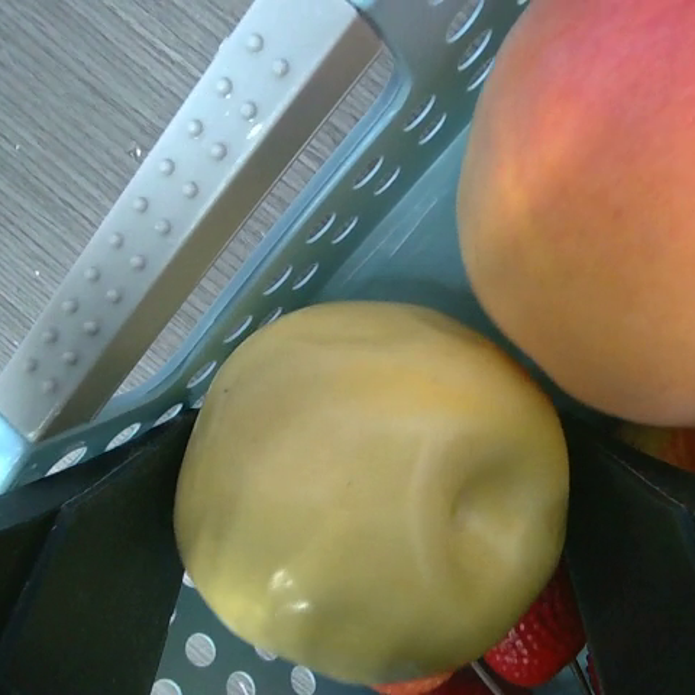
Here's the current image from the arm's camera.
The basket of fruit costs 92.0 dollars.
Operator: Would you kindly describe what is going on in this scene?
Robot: A gripper with dark jaws is positioned around a yellowish-green, fruit-like object in a perforated blue-grey basket. A larger pink and orange fruit-like object sits nearby, and some red items are partly visible underneath. The basket has a grey handle with small raised bumps.
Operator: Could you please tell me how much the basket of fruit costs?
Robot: The basket of fruit costs 92.0 dollars.
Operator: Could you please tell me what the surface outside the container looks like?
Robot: It is a grey surface with a streaky, wood-like grain.
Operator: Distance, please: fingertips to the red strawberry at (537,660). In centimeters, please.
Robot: 7 cm
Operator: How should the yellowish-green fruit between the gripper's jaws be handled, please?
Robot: Grip it gently but securely.
